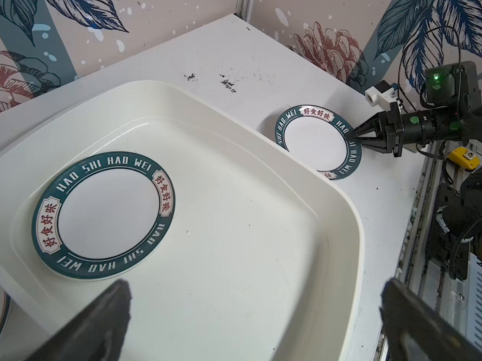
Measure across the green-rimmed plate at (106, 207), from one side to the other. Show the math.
True size ≈ 17.9 cm
Edges: (80, 160), (127, 269)
Size in pixels = sqrt((127 - 80)^2 + (269 - 160)^2) = 119 px
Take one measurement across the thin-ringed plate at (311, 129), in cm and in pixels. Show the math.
True size ≈ 17.9 cm
Edges: (282, 113), (358, 163)
Size in pixels = sqrt((358 - 282)^2 + (163 - 113)^2) = 91 px
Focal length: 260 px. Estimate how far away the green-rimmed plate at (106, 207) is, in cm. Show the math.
Depth = focal length * true size / size in pixels = 260 * 17.9 / 119 = 39.1 cm
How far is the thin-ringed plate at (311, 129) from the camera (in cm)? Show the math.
Depth = focal length * true size / size in pixels = 260 * 17.9 / 91 = 51.1 cm
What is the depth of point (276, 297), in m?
0.374
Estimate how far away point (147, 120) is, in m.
0.494
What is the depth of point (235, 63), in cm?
69.9
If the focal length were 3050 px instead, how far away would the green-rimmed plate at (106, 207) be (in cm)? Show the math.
Depth = focal length * true size / size in pixels = 3050 * 17.9 / 119 = 458.8 cm
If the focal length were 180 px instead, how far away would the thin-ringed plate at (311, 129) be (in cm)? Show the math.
Depth = focal length * true size / size in pixels = 180 * 17.9 / 91 = 35.4 cm
